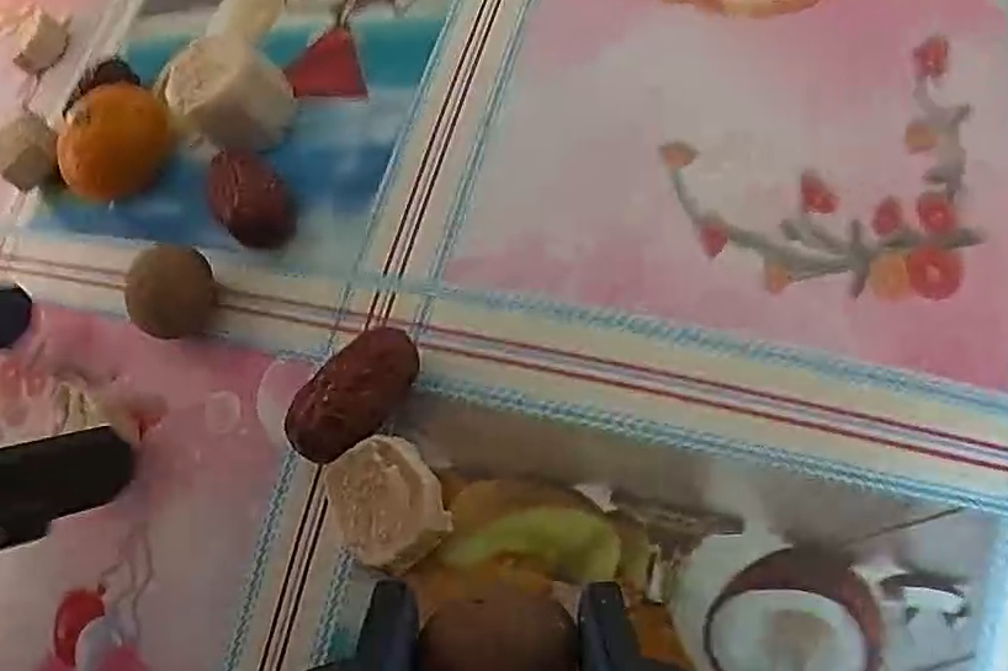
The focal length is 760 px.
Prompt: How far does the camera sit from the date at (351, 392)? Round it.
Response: About 14 cm.

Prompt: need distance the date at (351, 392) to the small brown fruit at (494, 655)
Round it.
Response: roughly 6 cm

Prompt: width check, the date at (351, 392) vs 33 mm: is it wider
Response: No.

